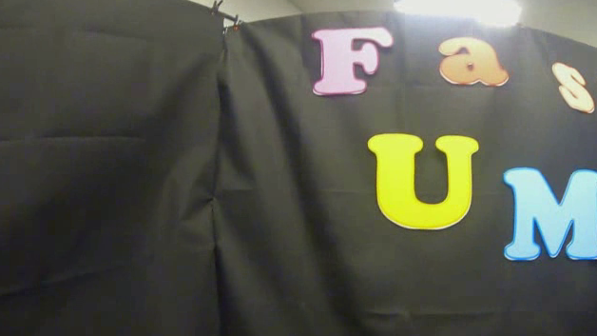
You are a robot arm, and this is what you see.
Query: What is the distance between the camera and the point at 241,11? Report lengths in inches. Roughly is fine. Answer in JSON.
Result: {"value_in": 56}
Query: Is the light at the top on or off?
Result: Switched on
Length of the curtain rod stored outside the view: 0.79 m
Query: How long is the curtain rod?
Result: The curtain rod is 0.79 m long.
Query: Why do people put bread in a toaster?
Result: People toast bread to make it warm, brown and crisp.
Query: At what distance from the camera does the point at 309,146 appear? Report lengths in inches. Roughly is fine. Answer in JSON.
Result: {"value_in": 38}
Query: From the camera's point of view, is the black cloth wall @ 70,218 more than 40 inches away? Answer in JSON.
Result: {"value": false}
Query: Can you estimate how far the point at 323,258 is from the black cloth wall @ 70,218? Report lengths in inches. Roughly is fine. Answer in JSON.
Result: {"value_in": 28}
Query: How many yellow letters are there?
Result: There is one yellow letter.
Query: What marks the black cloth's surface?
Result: The black cloth has creases and soft folds across it.
